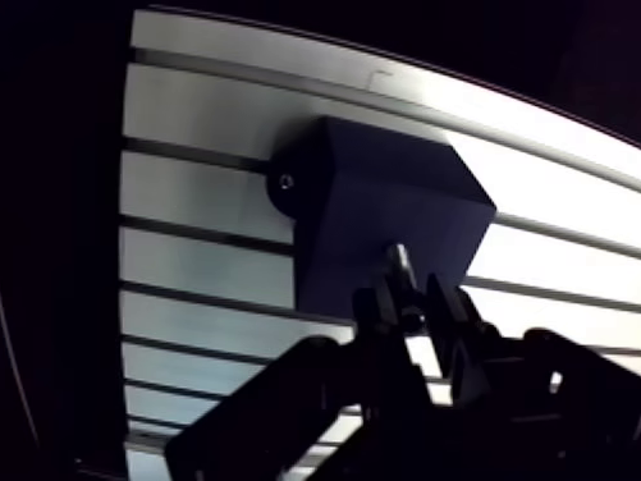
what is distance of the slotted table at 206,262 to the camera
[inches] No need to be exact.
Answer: Around 12 in.
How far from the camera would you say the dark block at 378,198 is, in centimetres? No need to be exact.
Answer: Close to 20 cm.
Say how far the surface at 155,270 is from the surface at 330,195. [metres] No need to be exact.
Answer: Close to 0.15 m.
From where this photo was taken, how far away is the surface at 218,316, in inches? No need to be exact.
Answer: It's about 13 in away.
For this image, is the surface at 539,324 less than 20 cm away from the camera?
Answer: no
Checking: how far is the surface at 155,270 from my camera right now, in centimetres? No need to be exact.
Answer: That's 30 cm.
